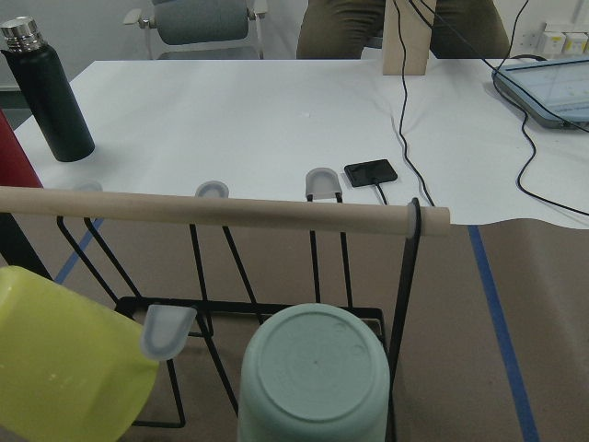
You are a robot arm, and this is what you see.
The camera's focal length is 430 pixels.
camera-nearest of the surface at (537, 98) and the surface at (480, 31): The surface at (537, 98).
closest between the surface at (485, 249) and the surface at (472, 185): The surface at (485, 249).
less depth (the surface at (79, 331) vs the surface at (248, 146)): The surface at (79, 331).
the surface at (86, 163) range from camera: 29.5 inches.
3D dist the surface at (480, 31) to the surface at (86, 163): 38.2 inches.
